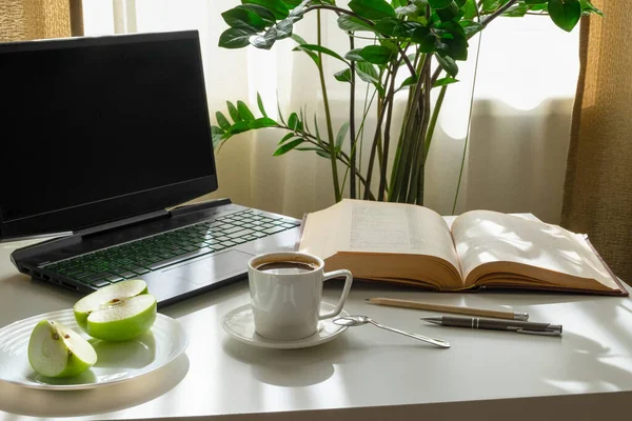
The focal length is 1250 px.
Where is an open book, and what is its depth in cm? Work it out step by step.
Position in the image: (454, 251)
Edges: (302, 232), (625, 288)
Size in the image = sqrt((625 - 302)^2 + (288 - 232)^2) = 328 px
True size ≈ 35.8 cm
Depth = focal length * true size / size in the image = 1250 * 35.8 / 328 = 136.4 cm
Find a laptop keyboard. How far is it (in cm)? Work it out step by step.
Position in the image: (169, 247)
Edges: (46, 268), (297, 222)
Size in the image = sqrt((297 - 46)^2 + (268 - 222)^2) = 255 px
True size ≈ 28.4 cm
Depth = focal length * true size / size in the image = 1250 * 28.4 / 255 = 139.2 cm
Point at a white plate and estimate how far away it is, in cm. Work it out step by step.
Position in the image: (249, 335)
Edges: (222, 326), (346, 329)
Size in the image = sqrt((346 - 222)^2 + (329 - 326)^2) = 124 px
True size ≈ 11.9 cm
Depth = focal length * true size / size in the image = 1250 * 11.9 / 124 = 120.0 cm
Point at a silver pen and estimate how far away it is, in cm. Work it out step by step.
Position in the image: (496, 324)
Edges: (421, 318), (560, 331)
Size in the image = sqrt((560 - 421)^2 + (331 - 318)^2) = 140 px
True size ≈ 13.7 cm
Depth = focal length * true size / size in the image = 1250 * 13.7 / 140 = 122.3 cm
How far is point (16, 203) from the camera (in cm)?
134.4
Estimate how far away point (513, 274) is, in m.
1.328
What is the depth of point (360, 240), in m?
1.358
